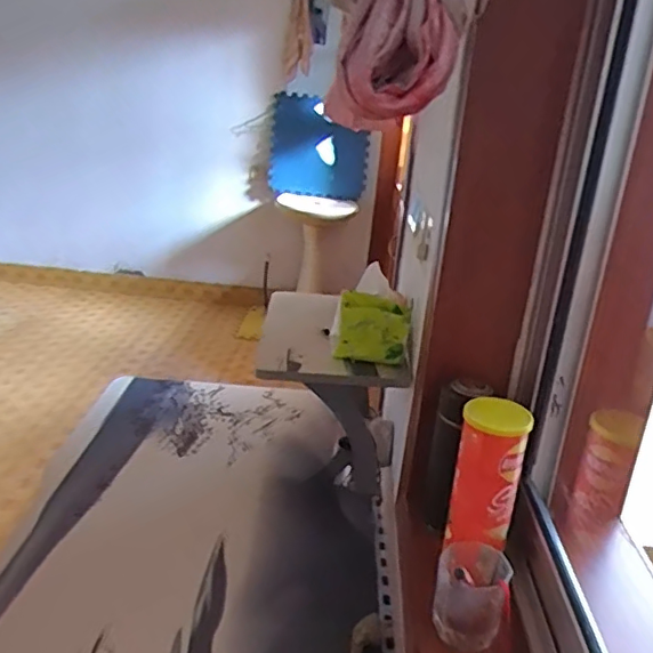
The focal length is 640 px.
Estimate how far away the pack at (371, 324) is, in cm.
103.2
